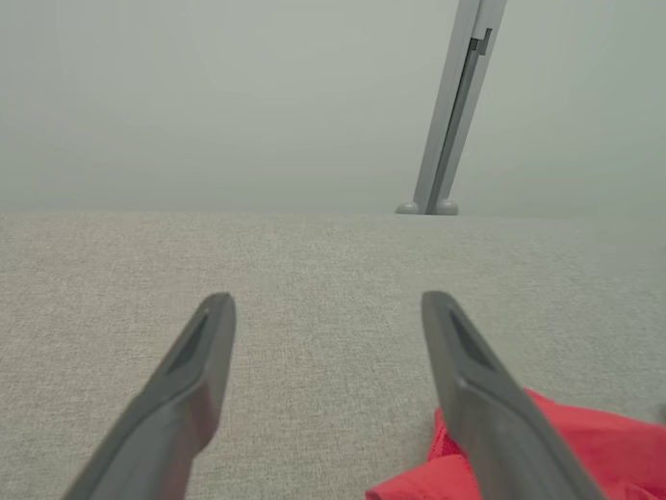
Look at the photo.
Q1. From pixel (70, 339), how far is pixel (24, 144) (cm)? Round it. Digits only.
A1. 46

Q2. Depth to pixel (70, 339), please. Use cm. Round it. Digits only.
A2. 26

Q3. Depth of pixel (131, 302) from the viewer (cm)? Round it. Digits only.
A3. 29

